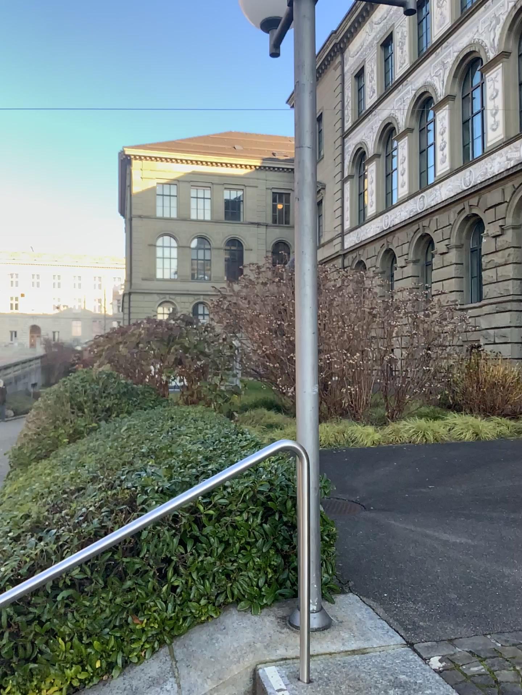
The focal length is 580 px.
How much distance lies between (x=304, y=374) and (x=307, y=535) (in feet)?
2.57

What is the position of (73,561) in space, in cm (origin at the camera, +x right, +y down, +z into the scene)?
(-73, 87, 229)

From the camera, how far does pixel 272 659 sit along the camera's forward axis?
99.9 inches

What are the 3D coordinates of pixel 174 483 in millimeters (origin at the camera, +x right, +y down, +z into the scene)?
(-524, 876, 3555)

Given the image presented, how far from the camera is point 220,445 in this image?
13.3 feet

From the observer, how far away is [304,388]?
9.37 feet

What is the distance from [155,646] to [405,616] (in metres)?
1.27

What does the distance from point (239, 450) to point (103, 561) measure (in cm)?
125

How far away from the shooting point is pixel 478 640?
2.65 m

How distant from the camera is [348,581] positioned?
135 inches

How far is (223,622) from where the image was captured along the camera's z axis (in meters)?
2.93

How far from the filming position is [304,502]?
2377 mm

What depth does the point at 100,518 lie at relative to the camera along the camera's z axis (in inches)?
129

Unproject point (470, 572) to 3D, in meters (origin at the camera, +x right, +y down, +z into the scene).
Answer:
(1.27, 1.41, 3.52)

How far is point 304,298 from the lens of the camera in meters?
2.87

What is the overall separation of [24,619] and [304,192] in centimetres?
253

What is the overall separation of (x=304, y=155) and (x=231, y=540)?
205 centimetres
